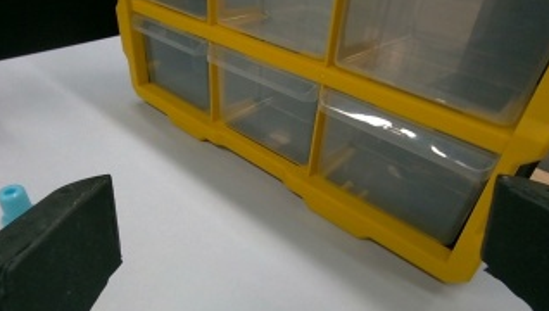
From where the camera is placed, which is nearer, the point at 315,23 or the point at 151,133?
the point at 315,23

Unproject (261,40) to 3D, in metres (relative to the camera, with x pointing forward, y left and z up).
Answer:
(0.296, 0.010, 0.090)

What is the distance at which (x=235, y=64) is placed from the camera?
0.310 metres

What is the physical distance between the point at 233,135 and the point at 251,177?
4.5cm

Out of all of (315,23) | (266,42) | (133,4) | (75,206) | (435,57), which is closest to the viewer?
(75,206)

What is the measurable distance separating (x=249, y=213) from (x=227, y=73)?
5.03 inches

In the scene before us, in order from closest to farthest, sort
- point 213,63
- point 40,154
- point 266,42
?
point 266,42
point 213,63
point 40,154

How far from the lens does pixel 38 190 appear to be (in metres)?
0.312

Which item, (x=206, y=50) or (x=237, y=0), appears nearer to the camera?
(x=237, y=0)

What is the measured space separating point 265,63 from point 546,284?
0.245 meters

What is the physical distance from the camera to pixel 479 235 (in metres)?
0.225

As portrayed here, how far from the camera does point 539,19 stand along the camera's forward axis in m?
0.174

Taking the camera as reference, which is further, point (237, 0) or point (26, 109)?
point (26, 109)

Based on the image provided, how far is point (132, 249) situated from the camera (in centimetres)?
26.8

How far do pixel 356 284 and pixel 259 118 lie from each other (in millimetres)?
160

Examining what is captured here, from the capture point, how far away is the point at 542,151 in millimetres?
185

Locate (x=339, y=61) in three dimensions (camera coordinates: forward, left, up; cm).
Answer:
(25.2, -4.3, 6.3)

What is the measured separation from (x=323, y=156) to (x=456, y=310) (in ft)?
0.457

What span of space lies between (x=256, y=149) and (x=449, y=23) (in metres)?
0.191

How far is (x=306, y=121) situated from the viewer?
0.977 ft

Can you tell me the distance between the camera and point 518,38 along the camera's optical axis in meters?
0.182

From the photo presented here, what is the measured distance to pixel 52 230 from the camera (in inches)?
2.59

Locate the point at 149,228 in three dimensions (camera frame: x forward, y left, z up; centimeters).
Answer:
(28.6, 9.7, -5.7)
